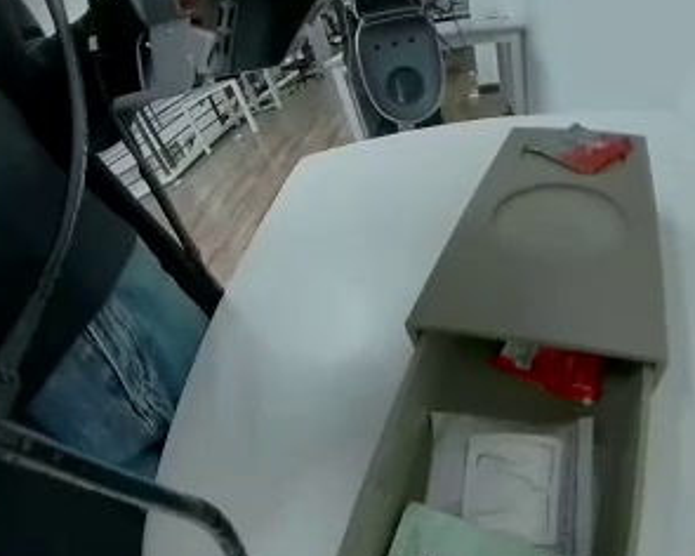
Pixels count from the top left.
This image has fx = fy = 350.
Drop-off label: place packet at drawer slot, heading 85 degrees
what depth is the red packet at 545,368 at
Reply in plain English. The red packet at 545,368 has a depth from the camera of 17.4 centimetres.
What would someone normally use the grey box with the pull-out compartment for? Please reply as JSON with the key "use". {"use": "storing small items"}
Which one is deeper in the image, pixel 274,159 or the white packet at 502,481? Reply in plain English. Of the white packet at 502,481 and pixel 274,159, the one sitting further away is pixel 274,159.
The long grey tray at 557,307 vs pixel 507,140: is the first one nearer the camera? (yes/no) yes
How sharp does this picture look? Rather soft and slightly blurry
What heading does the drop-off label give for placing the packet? The label gives a heading of 85 degrees.
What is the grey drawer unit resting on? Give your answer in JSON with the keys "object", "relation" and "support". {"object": "grey drawer unit", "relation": "on", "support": "white table"}
